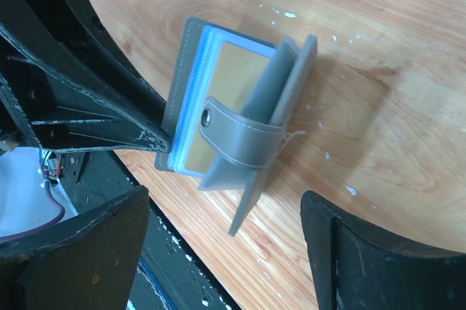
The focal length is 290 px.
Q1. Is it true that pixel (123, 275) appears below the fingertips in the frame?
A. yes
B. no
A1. A. yes

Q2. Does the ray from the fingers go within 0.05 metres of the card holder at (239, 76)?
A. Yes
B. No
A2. A. Yes

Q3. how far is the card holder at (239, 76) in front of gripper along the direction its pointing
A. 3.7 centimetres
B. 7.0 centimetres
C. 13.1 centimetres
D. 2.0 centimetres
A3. B. 7.0 centimetres

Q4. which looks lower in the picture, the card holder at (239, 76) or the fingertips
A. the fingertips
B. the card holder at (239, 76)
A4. A. the fingertips

